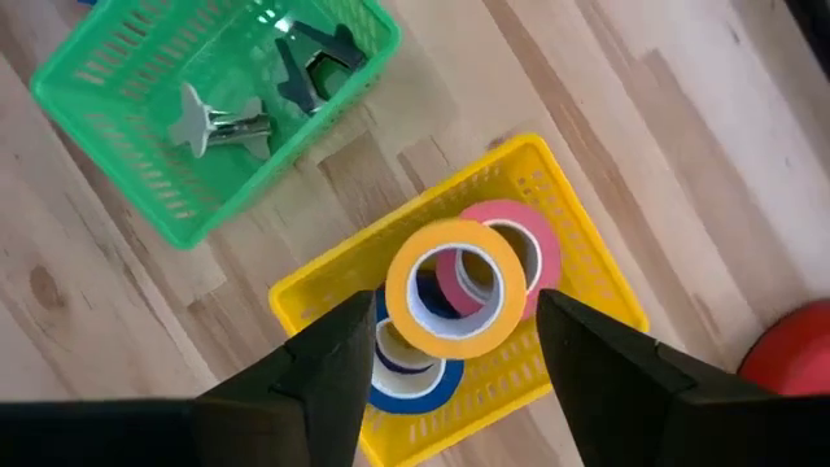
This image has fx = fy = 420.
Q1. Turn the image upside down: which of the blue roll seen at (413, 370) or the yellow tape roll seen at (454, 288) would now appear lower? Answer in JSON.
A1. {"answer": "the yellow tape roll"}

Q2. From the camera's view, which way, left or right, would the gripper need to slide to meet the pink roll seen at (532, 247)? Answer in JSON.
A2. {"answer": "right"}

